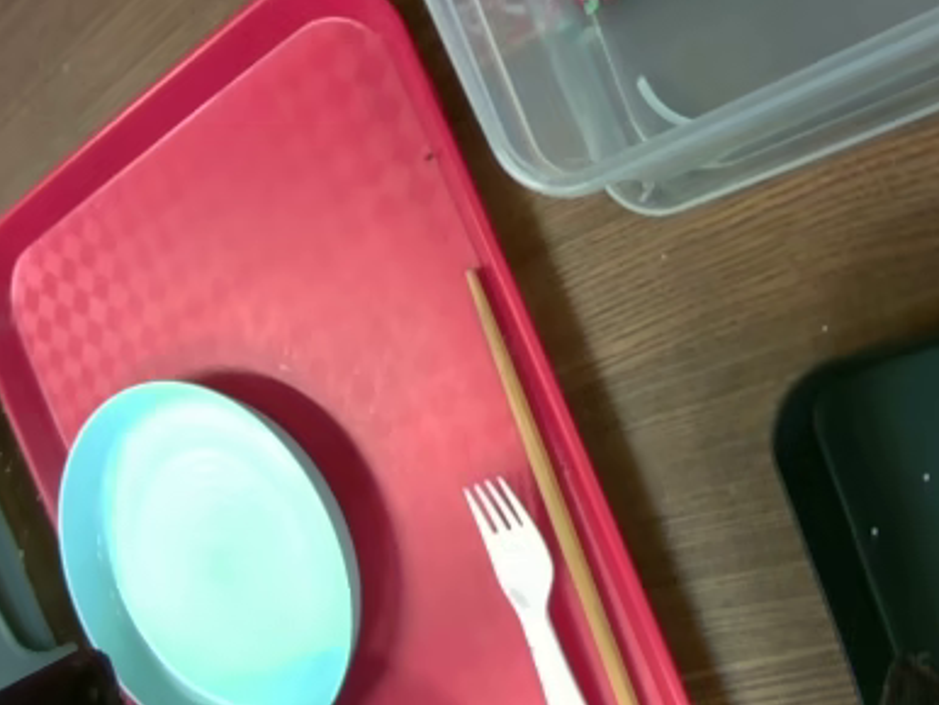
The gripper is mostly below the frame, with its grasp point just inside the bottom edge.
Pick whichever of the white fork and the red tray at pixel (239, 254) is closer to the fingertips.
The white fork
